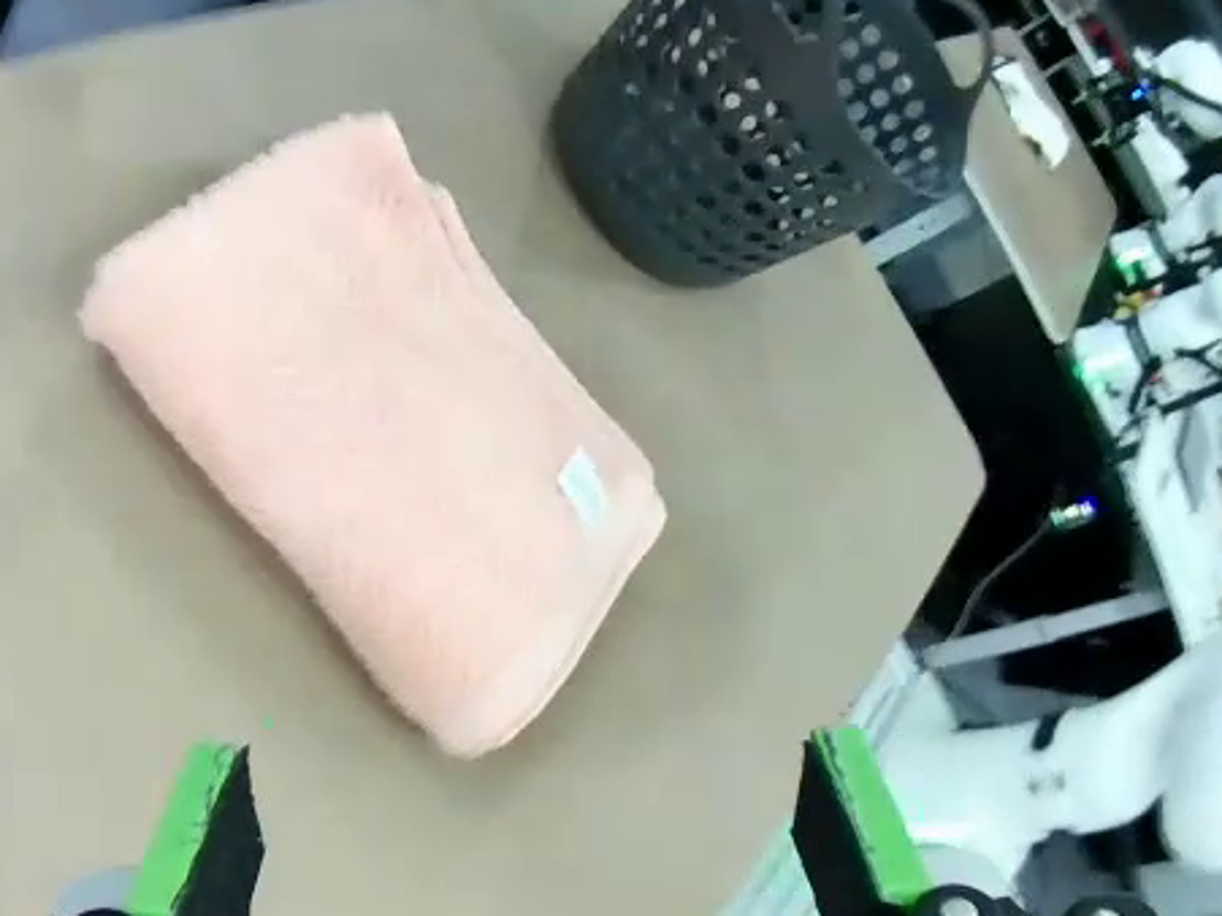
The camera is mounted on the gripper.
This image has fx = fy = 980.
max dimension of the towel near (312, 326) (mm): 263
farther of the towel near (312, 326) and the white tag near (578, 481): white tag
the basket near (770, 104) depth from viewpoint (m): 0.506
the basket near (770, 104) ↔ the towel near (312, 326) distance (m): 0.289
